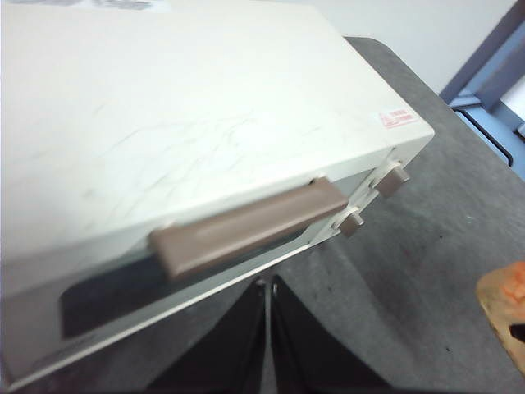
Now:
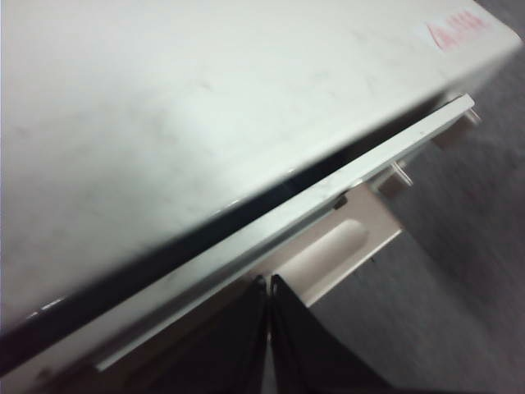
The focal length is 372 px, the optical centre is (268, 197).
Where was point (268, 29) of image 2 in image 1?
[285, 98]
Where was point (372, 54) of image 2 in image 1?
[344, 123]
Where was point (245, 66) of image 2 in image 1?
[272, 115]
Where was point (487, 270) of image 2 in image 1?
[416, 310]
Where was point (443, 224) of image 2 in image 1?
[384, 270]
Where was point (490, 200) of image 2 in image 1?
[421, 258]
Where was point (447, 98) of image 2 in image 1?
[388, 159]
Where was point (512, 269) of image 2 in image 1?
[435, 312]
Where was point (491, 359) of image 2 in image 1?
[416, 379]
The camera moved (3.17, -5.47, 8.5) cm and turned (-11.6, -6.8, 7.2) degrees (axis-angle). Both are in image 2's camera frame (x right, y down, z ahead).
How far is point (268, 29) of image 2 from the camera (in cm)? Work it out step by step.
Same point in image 1: (285, 98)
Lens distortion: small
With the camera's turn undone = (285, 98) rotated by (11.6, 6.8, -7.2) degrees = (314, 6)
Parallax in x = 314 - 268 = 46 px
Pixels from centre = 314 - 268 = 46 px
Depth = (focal length * move right - pixels from centre * move ahead) / parallax = (372 * 3.17 - 46 * 8.5) / 46 = (1179.24 - 391) / 46 = 788.24 / 46 = 17.1 cm
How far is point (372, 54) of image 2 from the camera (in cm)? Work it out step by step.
Same point in image 1: (344, 123)
Lens distortion: small
With the camera's turn undone = (344, 123) rotated by (11.6, 6.8, -7.2) degrees = (382, 23)
Parallax in y = 23 - 54 = -31 px
Pixels from centre = 23 - 197 = -174 px
Depth = (focal length * move down - pixels from centre * move ahead) / parallax = (372 * (-5.47) - (-174) * 8.5) / (-31) = (-2034.84 - (-1479)) / (-31) = -555.84 / (-31) = 17.9 cm
